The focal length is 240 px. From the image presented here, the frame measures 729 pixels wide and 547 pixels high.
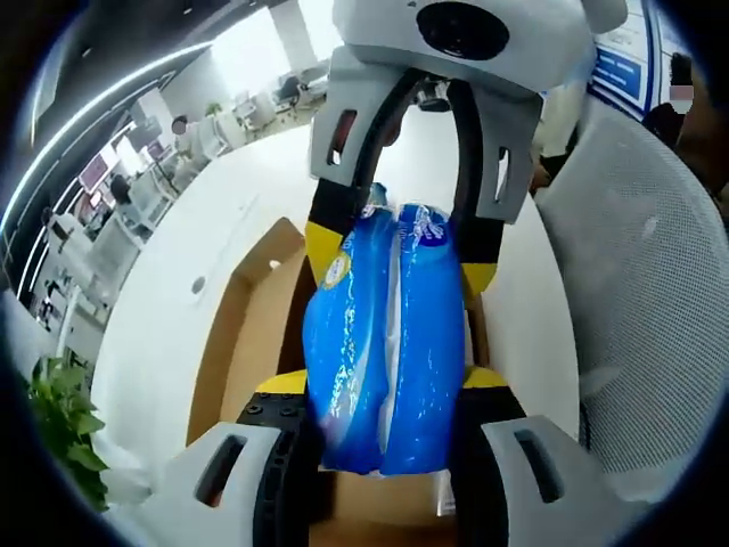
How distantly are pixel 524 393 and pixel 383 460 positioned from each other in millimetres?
195

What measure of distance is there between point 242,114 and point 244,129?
1.004ft

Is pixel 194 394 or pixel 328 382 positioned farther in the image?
pixel 194 394

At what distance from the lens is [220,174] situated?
2.360 feet

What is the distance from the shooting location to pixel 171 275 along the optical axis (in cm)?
43.0

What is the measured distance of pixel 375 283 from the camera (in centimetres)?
10.0

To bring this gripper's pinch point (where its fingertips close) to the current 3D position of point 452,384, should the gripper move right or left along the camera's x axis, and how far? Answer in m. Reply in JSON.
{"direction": "right", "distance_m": 0.031}

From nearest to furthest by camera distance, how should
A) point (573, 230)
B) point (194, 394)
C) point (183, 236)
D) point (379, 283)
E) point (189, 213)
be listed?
point (379, 283)
point (194, 394)
point (573, 230)
point (183, 236)
point (189, 213)

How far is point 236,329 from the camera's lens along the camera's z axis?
26.6cm

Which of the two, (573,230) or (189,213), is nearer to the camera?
(573,230)

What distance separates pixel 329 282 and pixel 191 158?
412.1 cm

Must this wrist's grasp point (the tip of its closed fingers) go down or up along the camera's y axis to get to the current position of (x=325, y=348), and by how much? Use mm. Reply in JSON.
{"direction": "up", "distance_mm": 18}

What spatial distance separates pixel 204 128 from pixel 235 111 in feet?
4.723

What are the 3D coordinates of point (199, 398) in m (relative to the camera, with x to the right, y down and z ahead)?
(-0.205, 0.157, 0.195)

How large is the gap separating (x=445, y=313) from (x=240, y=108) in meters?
4.938

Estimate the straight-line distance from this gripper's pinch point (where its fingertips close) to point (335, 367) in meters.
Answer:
0.045

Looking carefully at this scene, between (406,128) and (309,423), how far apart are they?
64.2 cm

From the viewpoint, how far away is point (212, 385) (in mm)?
214

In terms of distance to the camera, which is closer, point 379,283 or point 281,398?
point 281,398

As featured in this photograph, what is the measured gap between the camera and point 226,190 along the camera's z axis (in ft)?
1.972

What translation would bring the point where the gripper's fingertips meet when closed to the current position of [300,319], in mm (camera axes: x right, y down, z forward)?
(-65, 0, 85)

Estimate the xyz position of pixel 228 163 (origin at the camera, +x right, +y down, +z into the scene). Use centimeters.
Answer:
(-58.5, -40.4, 77.7)

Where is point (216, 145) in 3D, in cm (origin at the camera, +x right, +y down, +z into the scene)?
(-218.4, -164.9, 252.0)

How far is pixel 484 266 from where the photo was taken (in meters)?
0.112

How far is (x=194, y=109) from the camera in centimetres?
338.5

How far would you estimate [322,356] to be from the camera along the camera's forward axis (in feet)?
0.287

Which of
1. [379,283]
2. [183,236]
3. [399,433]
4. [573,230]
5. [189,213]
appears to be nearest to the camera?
[399,433]
